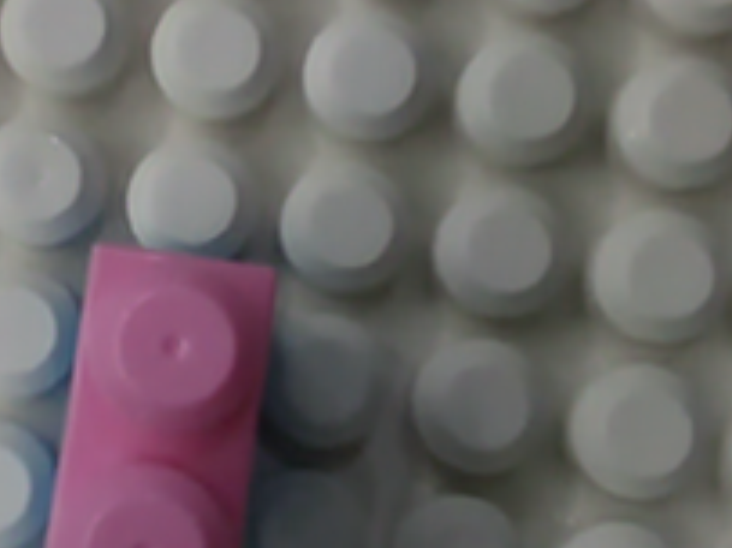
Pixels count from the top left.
The spot at x=171, y=275 is how far from the camera? approx. 26.0 cm
The spot at x=124, y=495 is how far from the camera? approx. 25.4 cm
The spot at x=355, y=250 is how far from the camera? approx. 32.9 cm
The spot at x=344, y=452 is how far from the camera? approx. 33.3 cm
The spot at x=448, y=192 is how far from the camera? approx. 33.8 cm
